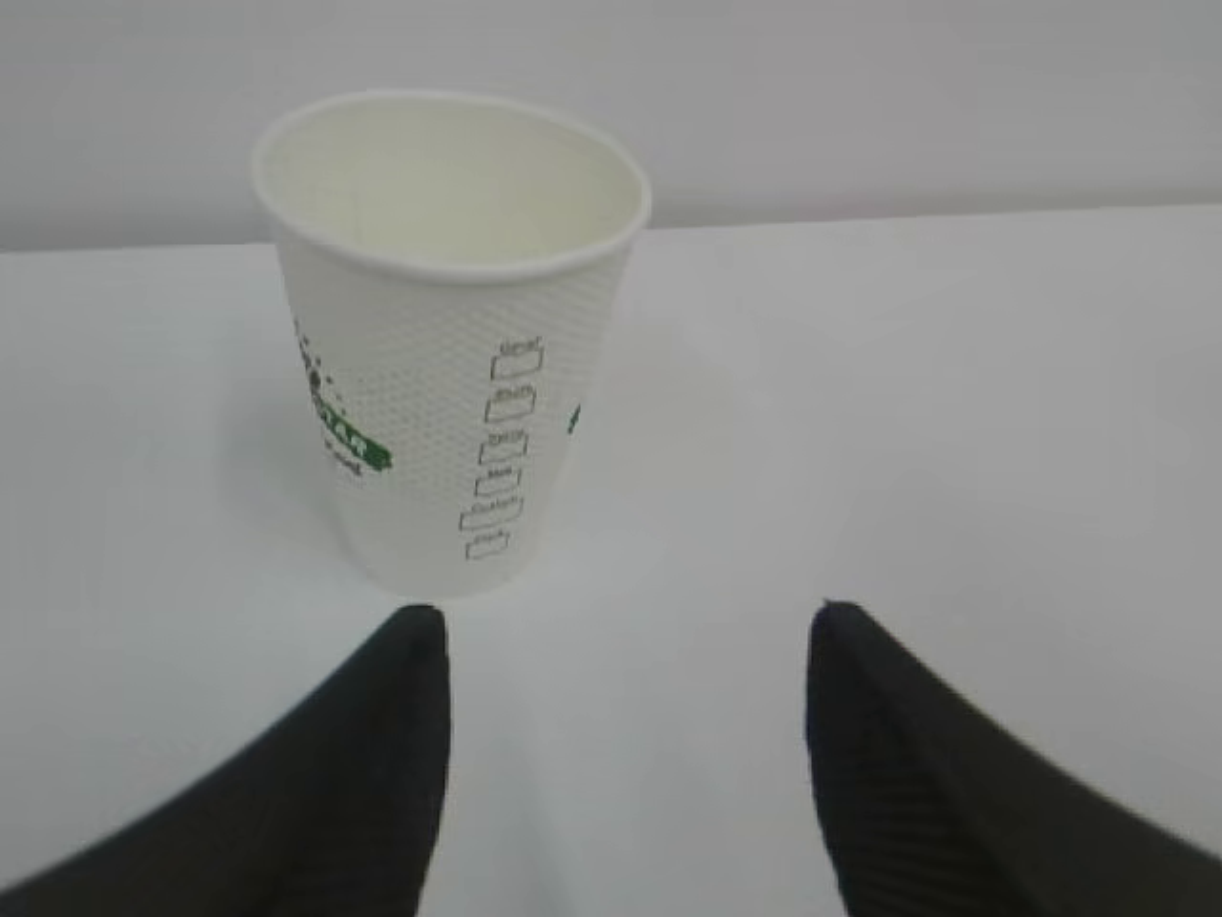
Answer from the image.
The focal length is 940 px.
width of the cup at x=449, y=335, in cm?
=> about 7.3 centimetres
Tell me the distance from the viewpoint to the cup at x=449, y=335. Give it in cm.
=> about 18.7 centimetres
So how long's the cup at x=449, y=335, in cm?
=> about 11.6 centimetres
